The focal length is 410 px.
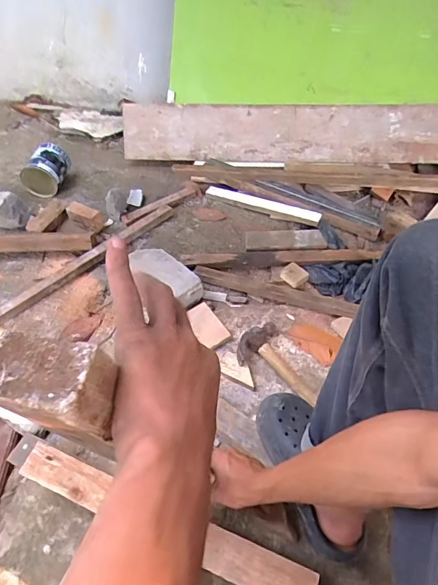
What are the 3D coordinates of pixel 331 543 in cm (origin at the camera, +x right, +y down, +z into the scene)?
(17.0, 37.8, 62.3)

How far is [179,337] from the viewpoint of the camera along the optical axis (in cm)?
26.4

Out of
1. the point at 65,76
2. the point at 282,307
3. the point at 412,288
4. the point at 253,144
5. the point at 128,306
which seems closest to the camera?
the point at 128,306

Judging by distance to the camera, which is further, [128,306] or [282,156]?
[282,156]

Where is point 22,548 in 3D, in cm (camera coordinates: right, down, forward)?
(-33.0, 42.9, 69.3)

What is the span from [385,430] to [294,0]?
2.922 ft

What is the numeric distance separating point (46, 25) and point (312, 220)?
42.89 inches

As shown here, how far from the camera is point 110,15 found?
1.26 meters

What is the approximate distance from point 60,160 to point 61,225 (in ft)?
0.71

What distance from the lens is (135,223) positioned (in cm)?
117.3

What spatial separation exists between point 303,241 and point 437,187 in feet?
1.74

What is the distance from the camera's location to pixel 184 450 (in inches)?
8.23

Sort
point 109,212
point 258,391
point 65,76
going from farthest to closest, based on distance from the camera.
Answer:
point 65,76, point 109,212, point 258,391

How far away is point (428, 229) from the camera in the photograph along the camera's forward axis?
41.7 cm

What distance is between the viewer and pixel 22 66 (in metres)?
1.47

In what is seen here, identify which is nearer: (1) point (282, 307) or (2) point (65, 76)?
(1) point (282, 307)

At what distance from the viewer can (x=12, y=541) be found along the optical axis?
0.70 m

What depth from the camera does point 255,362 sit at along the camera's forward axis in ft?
2.98

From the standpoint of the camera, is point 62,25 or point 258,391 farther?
point 62,25

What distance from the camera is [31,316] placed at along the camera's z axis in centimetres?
99.6

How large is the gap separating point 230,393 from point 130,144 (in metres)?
0.84

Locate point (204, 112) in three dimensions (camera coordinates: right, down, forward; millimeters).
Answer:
(-42, -538, 1237)

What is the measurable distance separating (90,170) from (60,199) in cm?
16.1
